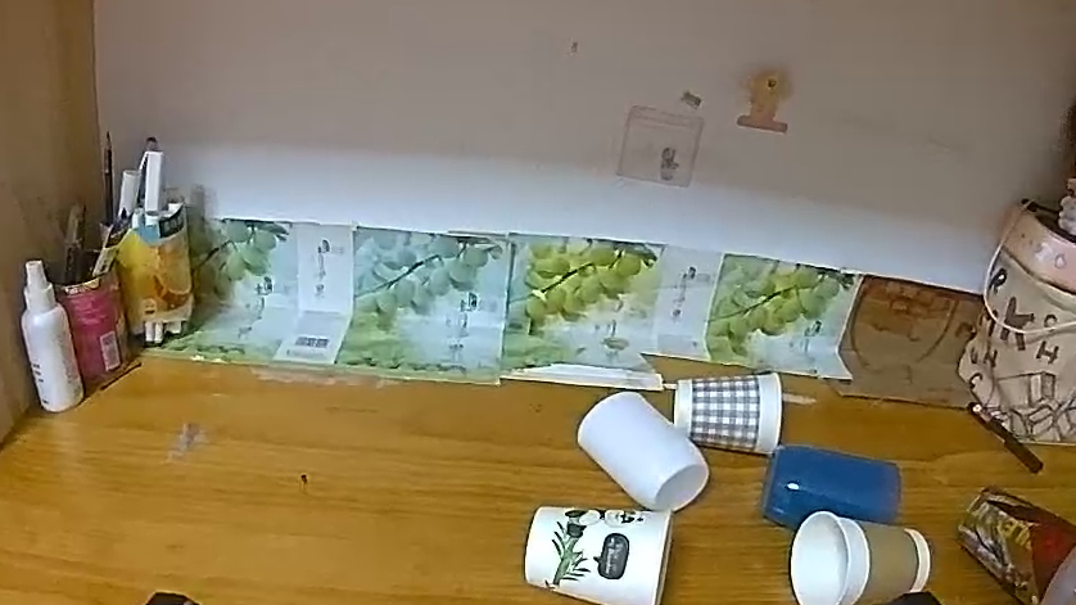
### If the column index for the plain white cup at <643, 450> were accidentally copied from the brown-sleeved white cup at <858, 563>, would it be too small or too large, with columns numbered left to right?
too large

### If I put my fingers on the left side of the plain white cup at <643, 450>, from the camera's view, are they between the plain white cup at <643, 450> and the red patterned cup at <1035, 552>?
no

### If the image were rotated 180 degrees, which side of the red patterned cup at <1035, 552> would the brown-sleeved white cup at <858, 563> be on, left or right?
right

